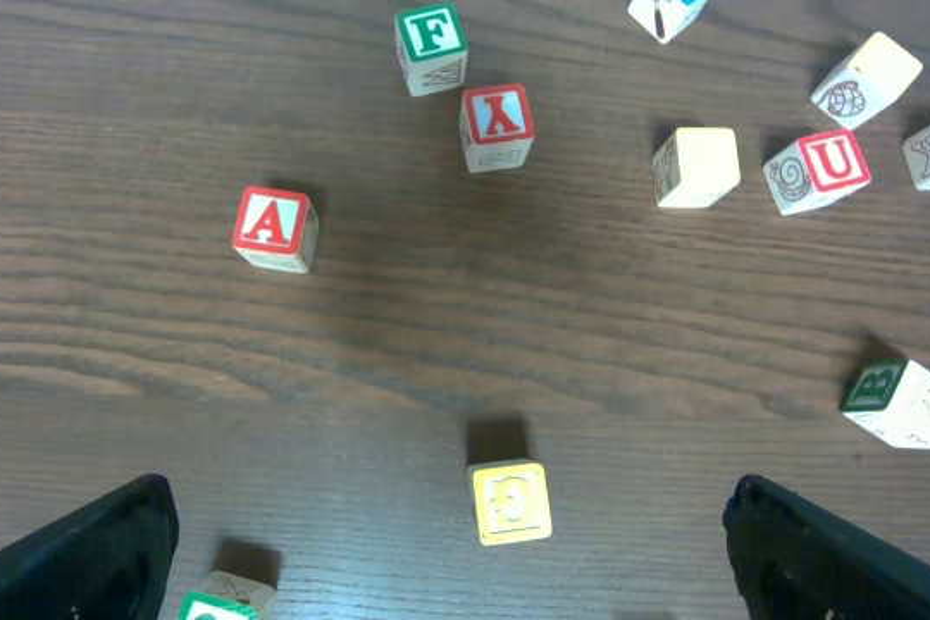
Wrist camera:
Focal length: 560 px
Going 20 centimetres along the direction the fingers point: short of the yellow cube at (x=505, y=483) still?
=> no
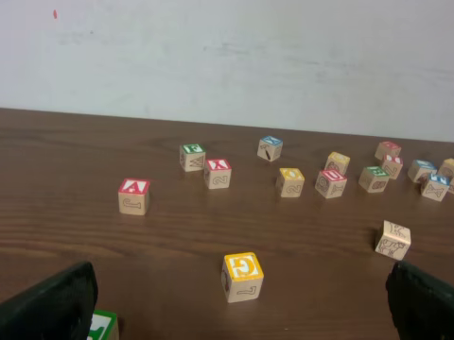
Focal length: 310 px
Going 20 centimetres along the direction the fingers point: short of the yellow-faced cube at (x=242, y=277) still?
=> no
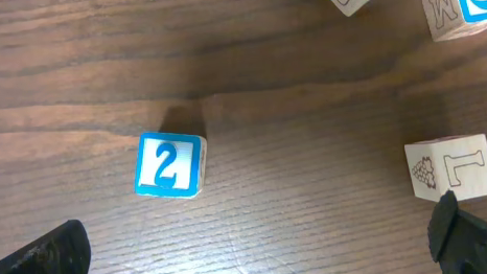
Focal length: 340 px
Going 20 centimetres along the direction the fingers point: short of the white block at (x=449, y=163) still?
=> no
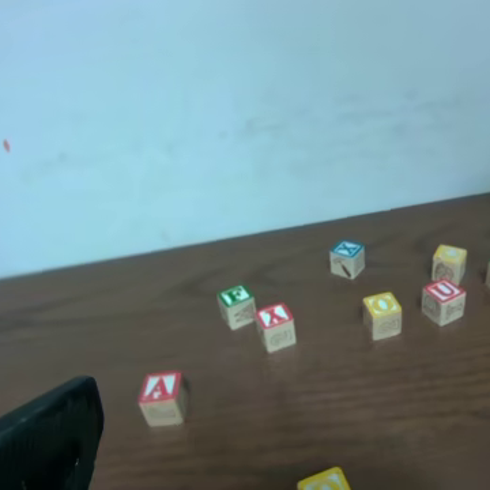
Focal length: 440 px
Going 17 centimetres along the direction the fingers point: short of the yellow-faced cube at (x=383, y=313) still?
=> yes
